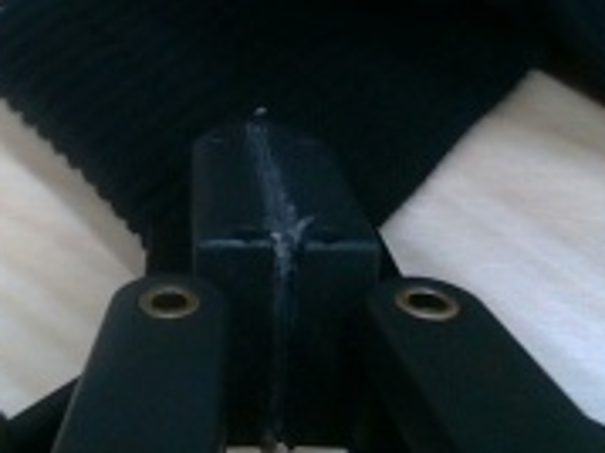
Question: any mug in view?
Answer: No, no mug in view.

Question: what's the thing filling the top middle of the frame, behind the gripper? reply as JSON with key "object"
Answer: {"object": "dark ribbed fabric"}

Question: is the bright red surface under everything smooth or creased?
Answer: It's not red, it's a pale whitish surface.

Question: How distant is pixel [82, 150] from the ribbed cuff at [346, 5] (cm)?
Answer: 4.7 centimetres

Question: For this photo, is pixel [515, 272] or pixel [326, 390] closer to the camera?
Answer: pixel [326, 390]

